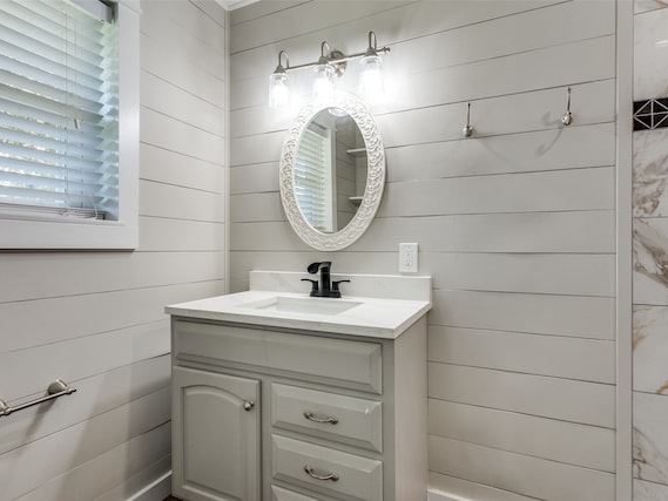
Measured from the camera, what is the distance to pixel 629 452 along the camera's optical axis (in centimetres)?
127

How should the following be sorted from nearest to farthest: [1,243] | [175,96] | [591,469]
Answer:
[1,243]
[591,469]
[175,96]

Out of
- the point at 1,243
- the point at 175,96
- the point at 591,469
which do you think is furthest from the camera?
the point at 175,96

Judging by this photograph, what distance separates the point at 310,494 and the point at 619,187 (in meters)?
1.47

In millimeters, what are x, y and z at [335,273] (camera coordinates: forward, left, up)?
(1770, -6, -111)

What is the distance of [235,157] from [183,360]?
1091 millimetres

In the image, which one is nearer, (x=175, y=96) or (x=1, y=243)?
(x=1, y=243)

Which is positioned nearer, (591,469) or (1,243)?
(1,243)

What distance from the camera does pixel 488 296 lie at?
1.48 meters

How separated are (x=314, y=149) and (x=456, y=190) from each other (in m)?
0.70

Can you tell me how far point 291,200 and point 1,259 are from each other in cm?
110

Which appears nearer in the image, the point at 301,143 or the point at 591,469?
the point at 591,469

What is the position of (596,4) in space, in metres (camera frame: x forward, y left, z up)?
(1.31, -0.93, 0.87)

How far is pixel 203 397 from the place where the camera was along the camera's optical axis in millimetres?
1418

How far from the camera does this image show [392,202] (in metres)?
1.64

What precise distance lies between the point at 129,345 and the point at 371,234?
3.67 ft

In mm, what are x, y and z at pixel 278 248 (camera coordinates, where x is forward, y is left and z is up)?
(1899, 279, 12)

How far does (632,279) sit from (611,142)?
0.48m

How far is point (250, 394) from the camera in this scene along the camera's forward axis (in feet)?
4.34

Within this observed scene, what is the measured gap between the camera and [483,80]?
4.85 ft

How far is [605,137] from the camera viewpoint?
131 centimetres

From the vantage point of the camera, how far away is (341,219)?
1.74 m

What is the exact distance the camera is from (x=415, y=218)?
1604 mm
